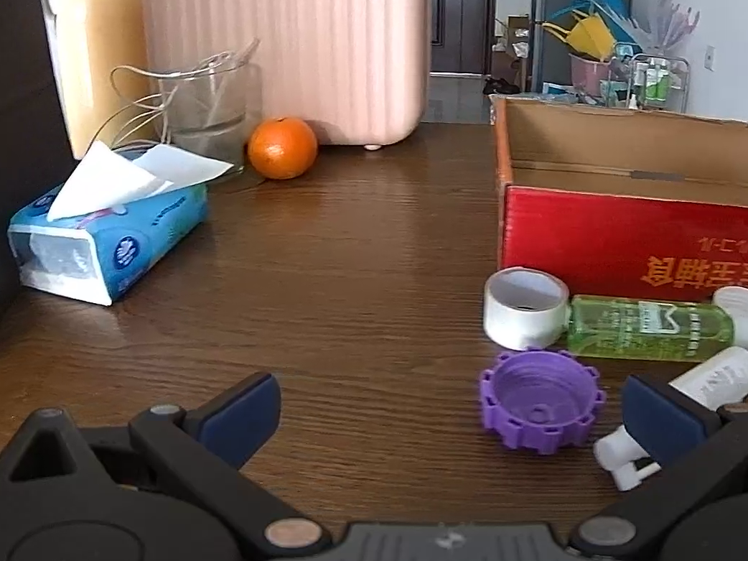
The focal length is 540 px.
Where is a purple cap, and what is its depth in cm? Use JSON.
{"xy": [540, 399], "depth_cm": 23.7}
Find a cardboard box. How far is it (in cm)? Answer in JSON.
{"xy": [616, 202], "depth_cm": 28.5}
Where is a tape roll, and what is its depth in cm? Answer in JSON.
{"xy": [525, 302], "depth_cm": 29.7}
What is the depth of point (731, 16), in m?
1.540
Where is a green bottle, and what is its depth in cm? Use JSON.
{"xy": [612, 328], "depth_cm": 25.5}
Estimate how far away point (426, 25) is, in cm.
50.5
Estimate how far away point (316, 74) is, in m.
0.500
